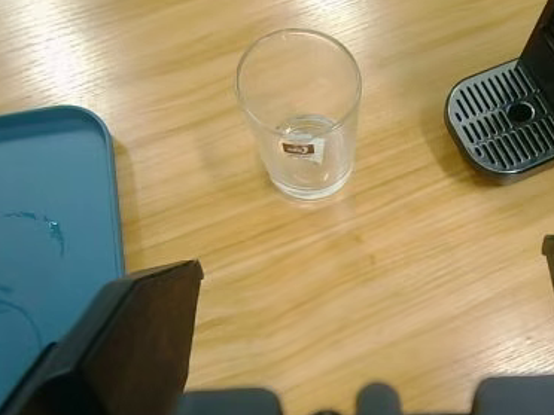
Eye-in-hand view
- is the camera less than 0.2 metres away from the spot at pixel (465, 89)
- no
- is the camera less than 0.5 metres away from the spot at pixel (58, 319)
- yes
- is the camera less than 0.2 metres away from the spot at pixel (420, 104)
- no
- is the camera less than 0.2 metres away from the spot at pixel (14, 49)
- no
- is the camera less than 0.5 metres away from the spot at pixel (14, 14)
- yes
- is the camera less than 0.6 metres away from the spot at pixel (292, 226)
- yes
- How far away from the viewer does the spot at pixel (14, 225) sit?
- 0.345 metres
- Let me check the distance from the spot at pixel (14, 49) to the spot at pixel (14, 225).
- 0.151 metres
